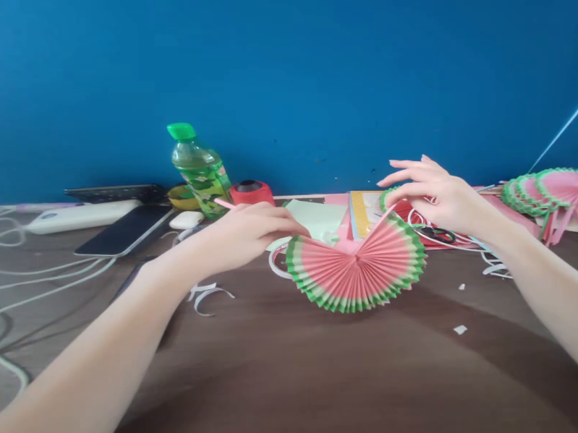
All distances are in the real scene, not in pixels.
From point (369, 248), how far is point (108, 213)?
467 mm

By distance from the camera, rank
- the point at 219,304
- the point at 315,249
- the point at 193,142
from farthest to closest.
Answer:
the point at 193,142 > the point at 219,304 > the point at 315,249

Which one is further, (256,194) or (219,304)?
(256,194)

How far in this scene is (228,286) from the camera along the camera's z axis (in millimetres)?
325

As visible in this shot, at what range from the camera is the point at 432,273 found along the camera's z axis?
0.30m

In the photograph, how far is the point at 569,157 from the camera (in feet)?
1.14

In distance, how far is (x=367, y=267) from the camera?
236 mm

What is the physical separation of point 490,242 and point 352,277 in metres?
0.14

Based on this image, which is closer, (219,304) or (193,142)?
(219,304)

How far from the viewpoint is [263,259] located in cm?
35.2

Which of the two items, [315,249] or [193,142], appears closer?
[315,249]

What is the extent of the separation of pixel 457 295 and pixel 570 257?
9.58 inches

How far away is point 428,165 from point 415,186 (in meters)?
0.04

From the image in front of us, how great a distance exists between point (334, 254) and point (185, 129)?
0.982 feet

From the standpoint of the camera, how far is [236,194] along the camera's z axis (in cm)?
39.8

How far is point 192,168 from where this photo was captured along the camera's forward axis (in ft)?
1.21

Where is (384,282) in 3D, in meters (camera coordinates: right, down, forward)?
(0.103, 0.096, 0.235)

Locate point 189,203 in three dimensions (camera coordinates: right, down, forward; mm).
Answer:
(-176, -31, 462)

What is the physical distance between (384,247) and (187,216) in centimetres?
35.8

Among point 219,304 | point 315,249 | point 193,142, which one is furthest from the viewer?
point 193,142

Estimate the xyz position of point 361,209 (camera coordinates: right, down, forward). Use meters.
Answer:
(0.139, -0.017, 0.426)

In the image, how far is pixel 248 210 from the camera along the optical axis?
239mm

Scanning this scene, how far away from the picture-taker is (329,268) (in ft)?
0.79
